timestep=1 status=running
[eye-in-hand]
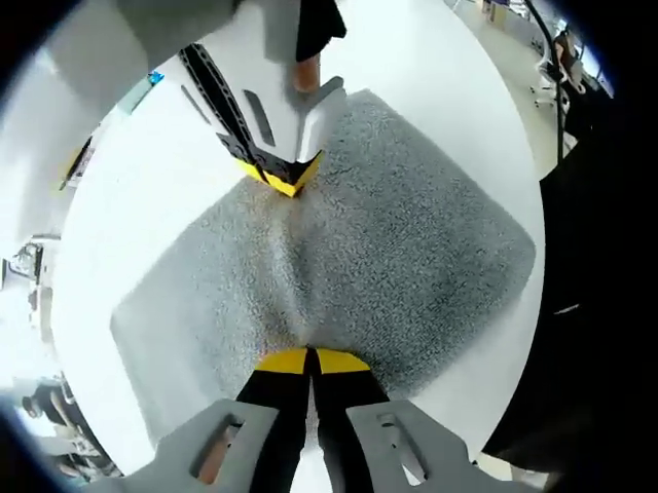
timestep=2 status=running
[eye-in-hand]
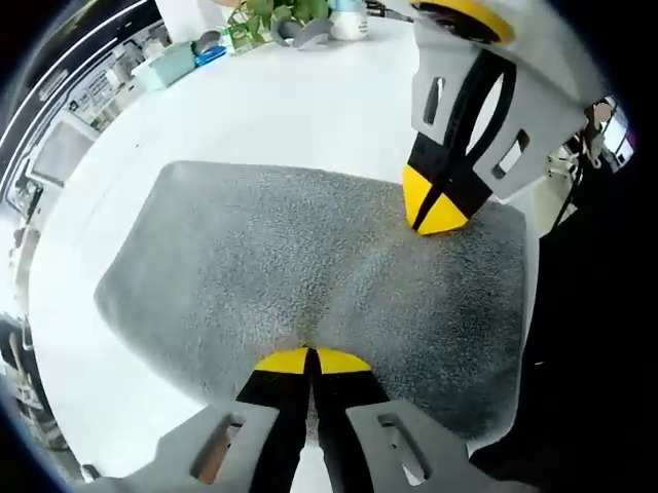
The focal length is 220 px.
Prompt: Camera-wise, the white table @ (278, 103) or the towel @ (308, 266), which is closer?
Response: The towel.

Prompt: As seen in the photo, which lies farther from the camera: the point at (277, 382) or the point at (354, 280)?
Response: The point at (354, 280).

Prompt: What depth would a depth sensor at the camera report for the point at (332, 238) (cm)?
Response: 14.5 cm.

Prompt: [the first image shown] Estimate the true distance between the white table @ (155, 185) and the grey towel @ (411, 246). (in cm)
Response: 27.6 cm.

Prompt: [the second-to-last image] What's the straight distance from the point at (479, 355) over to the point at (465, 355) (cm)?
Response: 1.1 cm.

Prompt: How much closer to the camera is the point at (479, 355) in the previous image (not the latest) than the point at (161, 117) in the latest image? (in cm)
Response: 19.8 cm.

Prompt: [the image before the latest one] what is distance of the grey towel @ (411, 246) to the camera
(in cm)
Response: 11.7 cm.

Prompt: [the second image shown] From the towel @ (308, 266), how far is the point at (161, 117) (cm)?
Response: 44.8 cm.

